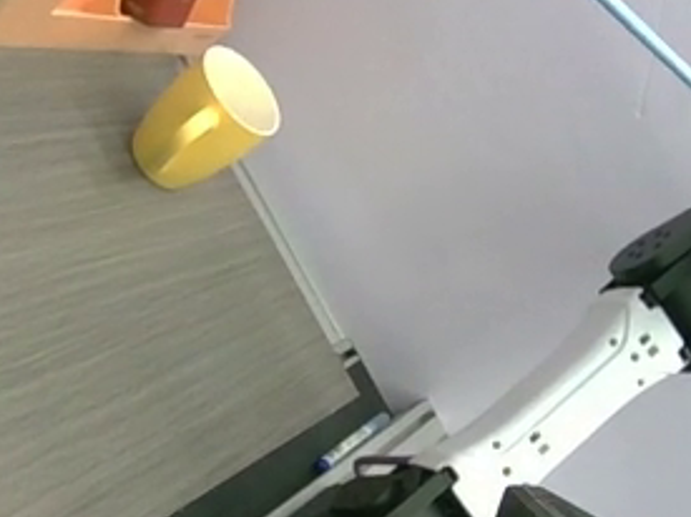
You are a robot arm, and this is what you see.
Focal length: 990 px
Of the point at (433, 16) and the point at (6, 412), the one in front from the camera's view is the point at (6, 412).
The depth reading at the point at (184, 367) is 724 mm.
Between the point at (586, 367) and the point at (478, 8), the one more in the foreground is the point at (586, 367).
